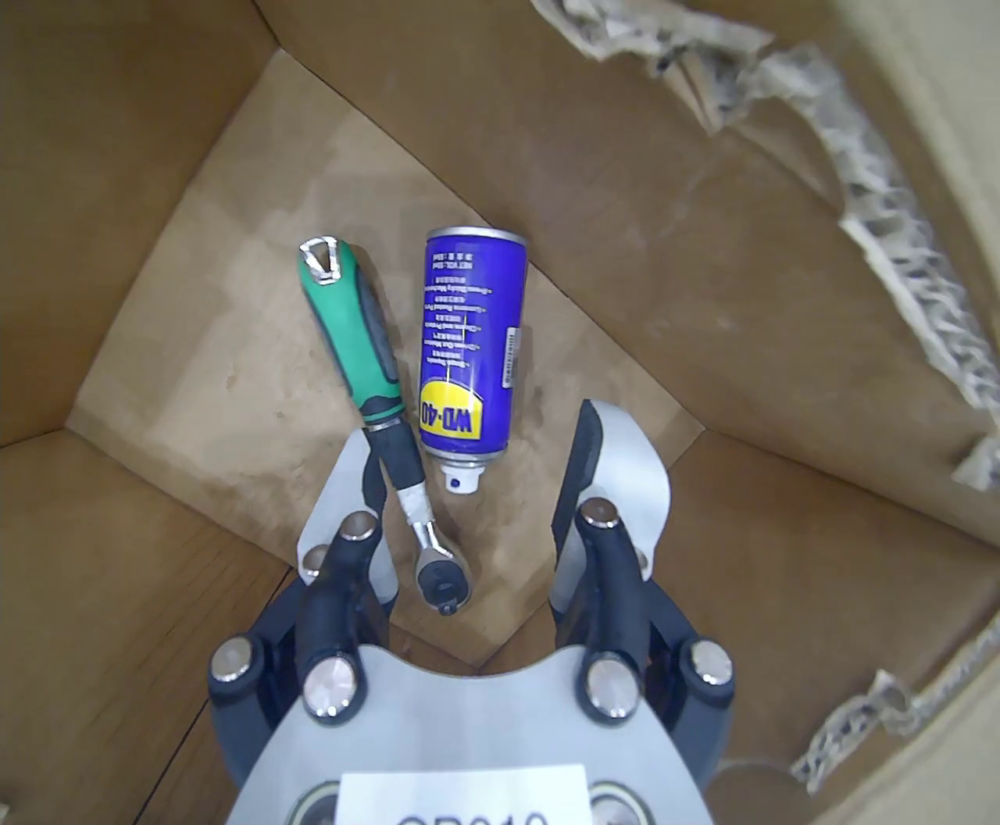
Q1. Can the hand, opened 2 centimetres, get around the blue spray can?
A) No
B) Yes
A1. A)

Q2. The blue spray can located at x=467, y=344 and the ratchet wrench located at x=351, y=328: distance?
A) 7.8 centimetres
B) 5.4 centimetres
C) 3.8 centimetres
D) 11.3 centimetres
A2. B)

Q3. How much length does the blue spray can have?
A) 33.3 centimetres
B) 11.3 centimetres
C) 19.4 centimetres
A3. B)

